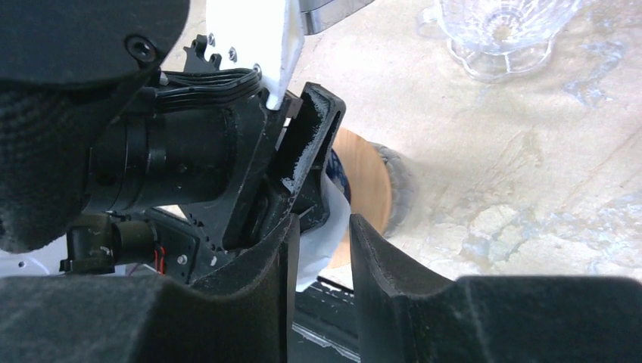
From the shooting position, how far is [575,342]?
0.097 feet

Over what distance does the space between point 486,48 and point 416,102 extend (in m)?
0.082

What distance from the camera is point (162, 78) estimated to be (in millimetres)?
124

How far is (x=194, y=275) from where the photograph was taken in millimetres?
467

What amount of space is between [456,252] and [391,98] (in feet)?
0.576

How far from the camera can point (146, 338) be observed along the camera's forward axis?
32mm

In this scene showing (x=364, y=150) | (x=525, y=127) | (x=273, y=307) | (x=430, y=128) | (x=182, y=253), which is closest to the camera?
(x=273, y=307)

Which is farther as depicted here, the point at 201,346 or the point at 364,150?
the point at 364,150

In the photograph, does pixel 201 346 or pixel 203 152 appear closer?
pixel 201 346

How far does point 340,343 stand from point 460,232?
0.179m

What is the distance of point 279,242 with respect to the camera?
0.107 m

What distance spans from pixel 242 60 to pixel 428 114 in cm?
24.7

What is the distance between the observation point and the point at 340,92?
38.8 cm

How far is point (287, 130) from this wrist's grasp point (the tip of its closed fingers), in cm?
4.5

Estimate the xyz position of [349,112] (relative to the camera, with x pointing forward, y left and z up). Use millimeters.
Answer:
(382, -26, 87)

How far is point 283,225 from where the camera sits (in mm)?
126

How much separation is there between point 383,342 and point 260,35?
0.380ft

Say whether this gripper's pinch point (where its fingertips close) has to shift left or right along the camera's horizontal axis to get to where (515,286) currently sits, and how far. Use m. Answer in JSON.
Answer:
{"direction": "right", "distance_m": 0.021}

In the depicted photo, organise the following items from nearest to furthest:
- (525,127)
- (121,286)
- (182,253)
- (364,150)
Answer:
(121,286), (364,150), (525,127), (182,253)

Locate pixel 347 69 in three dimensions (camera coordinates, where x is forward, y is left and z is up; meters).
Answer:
(0.385, -0.024, 0.138)

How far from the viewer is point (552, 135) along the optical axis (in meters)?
0.293

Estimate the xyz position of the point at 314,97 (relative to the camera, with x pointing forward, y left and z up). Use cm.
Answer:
(14.6, 0.6, 3.9)

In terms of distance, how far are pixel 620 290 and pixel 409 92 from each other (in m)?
0.343

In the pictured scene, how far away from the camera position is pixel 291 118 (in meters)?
0.141

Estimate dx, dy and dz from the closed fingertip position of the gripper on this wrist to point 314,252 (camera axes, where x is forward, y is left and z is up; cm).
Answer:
(4.9, 0.6, -2.4)

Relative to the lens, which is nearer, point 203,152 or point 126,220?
point 203,152

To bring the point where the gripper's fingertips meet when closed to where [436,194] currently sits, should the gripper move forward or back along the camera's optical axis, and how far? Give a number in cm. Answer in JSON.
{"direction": "forward", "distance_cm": 18.5}
